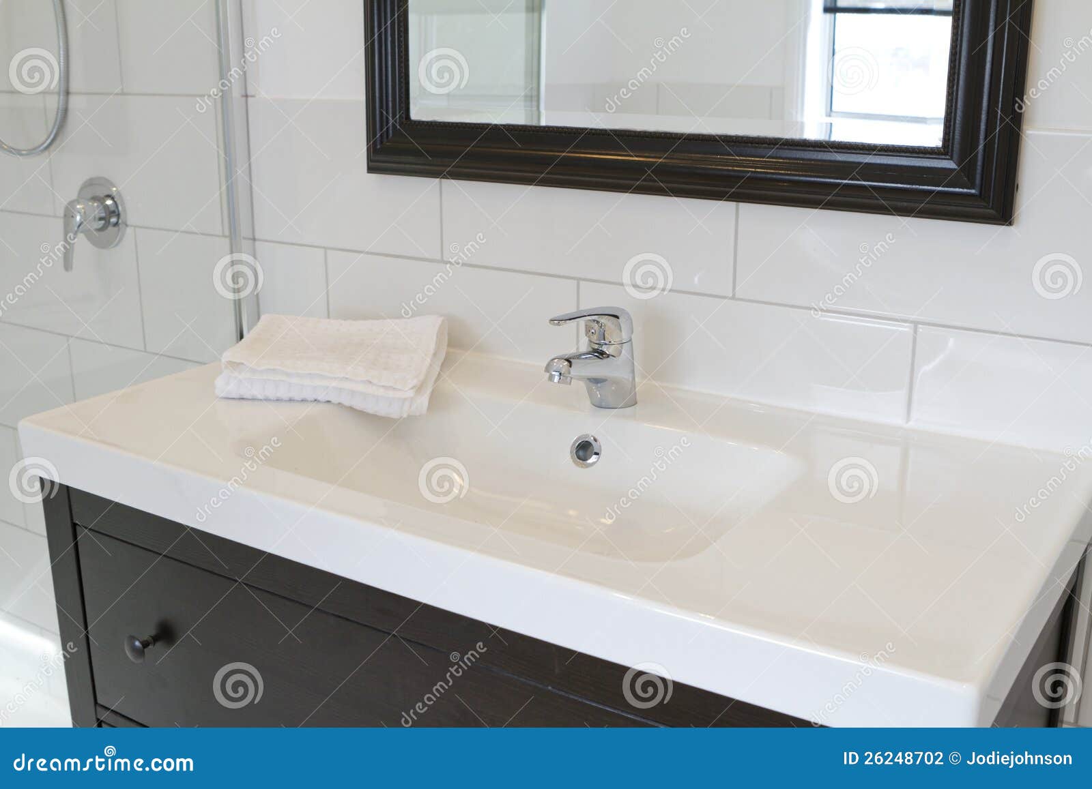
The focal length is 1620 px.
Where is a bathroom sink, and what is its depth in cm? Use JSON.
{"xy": [543, 474], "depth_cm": 184.1}
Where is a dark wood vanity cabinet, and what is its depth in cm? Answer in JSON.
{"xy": [319, 646], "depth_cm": 163.2}
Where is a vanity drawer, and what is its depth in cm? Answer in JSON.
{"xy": [278, 656], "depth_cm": 166.5}
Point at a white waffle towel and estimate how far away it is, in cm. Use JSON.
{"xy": [338, 363], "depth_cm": 188.3}
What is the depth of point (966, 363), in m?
1.723
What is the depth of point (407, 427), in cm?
191.2
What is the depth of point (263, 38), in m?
2.134
